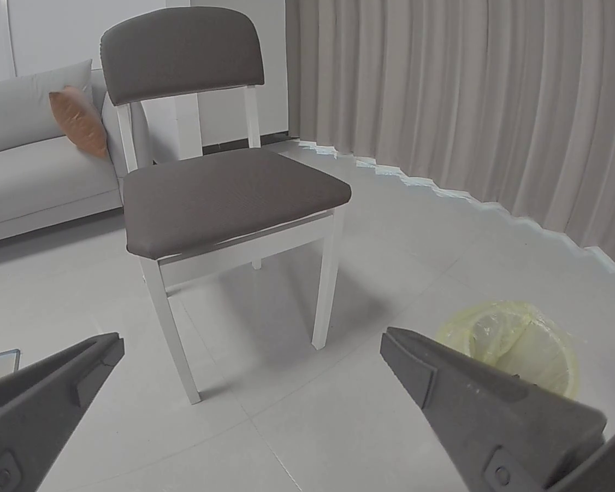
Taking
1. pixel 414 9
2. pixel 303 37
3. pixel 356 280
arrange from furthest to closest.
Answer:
pixel 303 37 → pixel 414 9 → pixel 356 280

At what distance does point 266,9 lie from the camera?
1.726 m

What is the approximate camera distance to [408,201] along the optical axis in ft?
4.863

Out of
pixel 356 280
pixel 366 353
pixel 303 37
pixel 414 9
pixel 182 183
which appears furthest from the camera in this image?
pixel 303 37

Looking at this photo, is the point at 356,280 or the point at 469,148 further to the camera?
the point at 469,148

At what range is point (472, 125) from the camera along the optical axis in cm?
135.9

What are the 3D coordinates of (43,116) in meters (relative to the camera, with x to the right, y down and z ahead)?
(-1.302, -0.617, 0.918)

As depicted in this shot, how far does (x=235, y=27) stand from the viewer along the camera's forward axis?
0.540 metres

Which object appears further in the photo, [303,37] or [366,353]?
[303,37]

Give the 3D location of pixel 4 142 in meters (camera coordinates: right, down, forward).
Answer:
(-1.514, -0.472, 0.841)

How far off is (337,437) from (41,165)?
128.9 cm

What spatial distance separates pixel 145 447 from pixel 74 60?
1.938m

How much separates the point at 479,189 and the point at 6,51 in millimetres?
2809

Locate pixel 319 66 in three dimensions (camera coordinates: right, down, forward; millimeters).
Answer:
(138, -1304, 1861)

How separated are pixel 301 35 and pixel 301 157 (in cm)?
99.1

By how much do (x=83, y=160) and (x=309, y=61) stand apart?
180.4 centimetres

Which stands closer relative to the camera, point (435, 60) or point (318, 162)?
point (435, 60)

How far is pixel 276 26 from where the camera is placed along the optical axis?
72.94 inches

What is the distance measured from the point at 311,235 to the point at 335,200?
0.256 feet

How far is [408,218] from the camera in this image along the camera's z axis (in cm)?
134.4

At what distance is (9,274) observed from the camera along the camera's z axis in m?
0.748

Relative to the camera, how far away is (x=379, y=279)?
98.0cm

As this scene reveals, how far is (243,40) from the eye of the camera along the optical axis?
567mm
